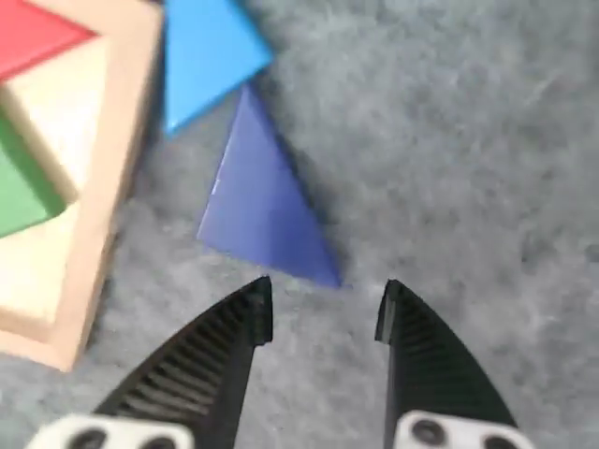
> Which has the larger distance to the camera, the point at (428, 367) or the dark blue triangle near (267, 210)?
the dark blue triangle near (267, 210)
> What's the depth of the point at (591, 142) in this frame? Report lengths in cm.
11.3 centimetres
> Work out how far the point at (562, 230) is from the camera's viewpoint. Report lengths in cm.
12.4 centimetres
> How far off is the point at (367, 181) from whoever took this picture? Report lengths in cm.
12.0 centimetres
